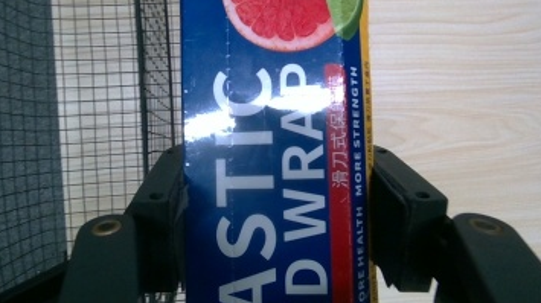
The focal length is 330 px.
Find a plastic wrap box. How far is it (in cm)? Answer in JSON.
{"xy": [272, 153], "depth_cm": 8.2}
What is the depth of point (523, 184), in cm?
38.0
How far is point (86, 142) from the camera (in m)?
0.342
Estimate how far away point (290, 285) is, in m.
0.079
